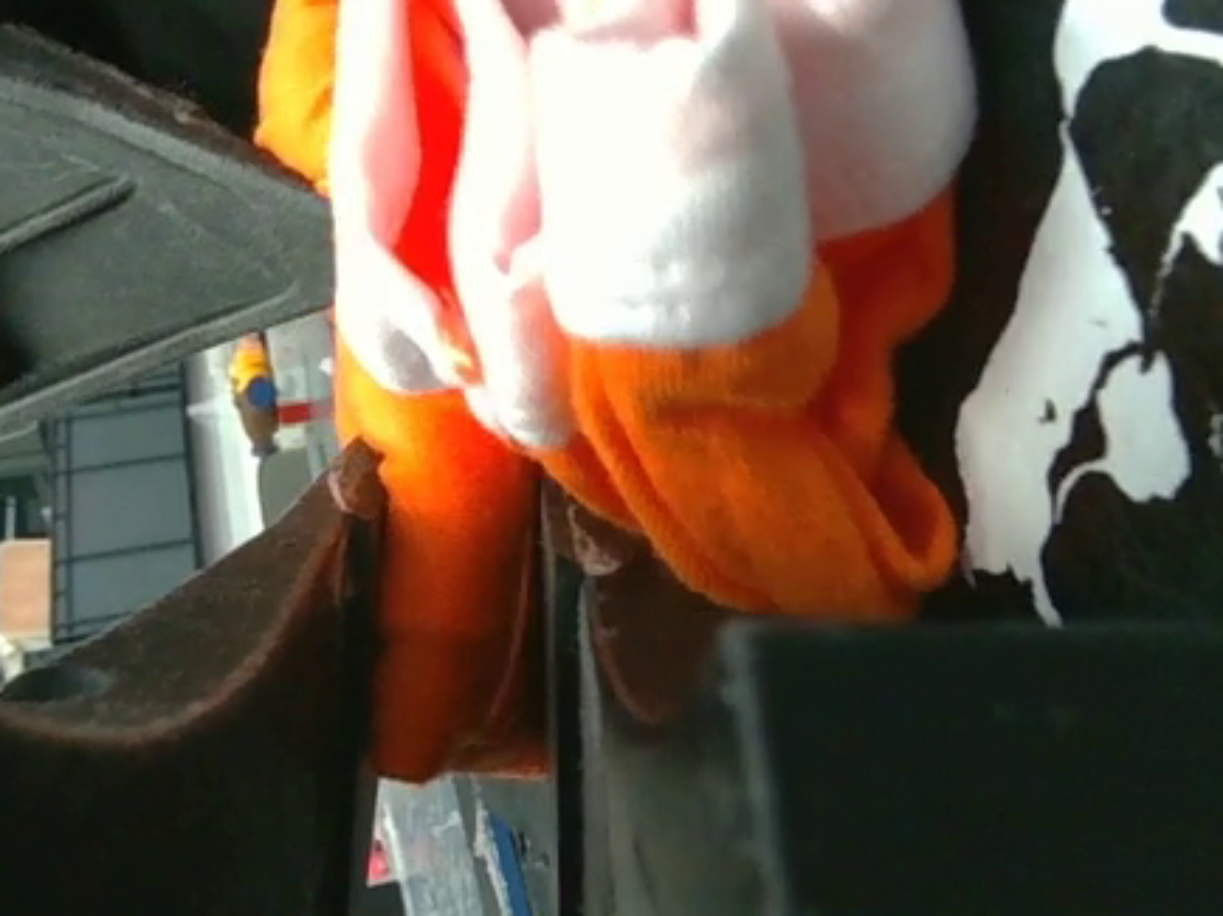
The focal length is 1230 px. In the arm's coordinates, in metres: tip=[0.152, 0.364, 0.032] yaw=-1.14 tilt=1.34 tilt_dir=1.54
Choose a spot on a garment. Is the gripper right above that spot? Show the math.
Garment: at (618, 71)
Going straight down, the gripper lands at: (645, 431)
Error right in the image ≈ 0.054 m, ignoring height (the point only appears left of the landing spot because of the viewpoint)
Error up in the image ≈ 0.059 m
Image right, in the arm's axes = (cos(yaw), sin(yaw)) = (cos(-1.14), sin(-1.14)) = (0.418, -0.909)
Image up, in the arm's axes = (-sin(yaw), cos(yaw)) = (0.909, 0.418)
Move = error right × image right + error up × image up = 0.054 × (0.418, -0.909) + 0.059 × (0.909, 0.418) = (0.076, -0.024) m
Target = tip + move = (0.152, 0.364) + (0.076, -0.024) = (0.228, 0.340) m
Distance to move = √(0.076² + (-0.024)²) = 0.080 m
Lined up (within 0.02 m)? 0.080 ≥ 0.02, so no
